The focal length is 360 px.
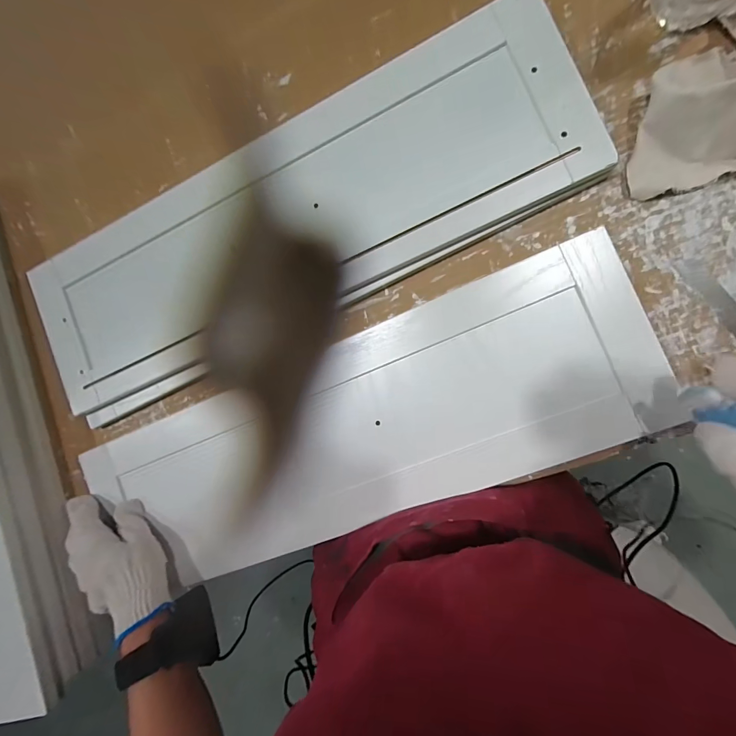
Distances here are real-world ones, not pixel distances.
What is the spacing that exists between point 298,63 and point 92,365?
0.397m

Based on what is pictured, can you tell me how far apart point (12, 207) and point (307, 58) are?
1.306 feet

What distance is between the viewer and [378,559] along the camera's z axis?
295 millimetres

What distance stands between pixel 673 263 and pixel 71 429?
65.7cm

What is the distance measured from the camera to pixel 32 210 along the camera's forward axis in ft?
1.446

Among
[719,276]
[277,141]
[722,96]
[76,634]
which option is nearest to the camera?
[722,96]

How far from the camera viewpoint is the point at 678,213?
0.308 m

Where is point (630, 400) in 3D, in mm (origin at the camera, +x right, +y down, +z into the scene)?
(222, 28, 304)

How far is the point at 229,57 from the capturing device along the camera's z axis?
0.390 m

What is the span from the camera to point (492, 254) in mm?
340

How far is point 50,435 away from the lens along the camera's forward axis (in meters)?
0.421

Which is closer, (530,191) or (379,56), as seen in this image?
(530,191)

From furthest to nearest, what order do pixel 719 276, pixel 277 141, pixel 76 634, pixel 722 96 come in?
1. pixel 76 634
2. pixel 277 141
3. pixel 719 276
4. pixel 722 96

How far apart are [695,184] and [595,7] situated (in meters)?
0.187

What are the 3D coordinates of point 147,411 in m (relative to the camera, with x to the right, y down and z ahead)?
(-0.251, 0.049, 0.409)

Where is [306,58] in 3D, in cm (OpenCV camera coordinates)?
(-6.5, -32.9, 38.3)

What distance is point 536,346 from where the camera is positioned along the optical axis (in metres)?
0.323

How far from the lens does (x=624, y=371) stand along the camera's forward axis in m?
0.306

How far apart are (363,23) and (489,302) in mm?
317

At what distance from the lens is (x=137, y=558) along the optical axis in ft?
1.132

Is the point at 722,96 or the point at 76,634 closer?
the point at 722,96

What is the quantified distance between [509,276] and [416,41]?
0.253 metres

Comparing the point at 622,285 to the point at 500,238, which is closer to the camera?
the point at 622,285
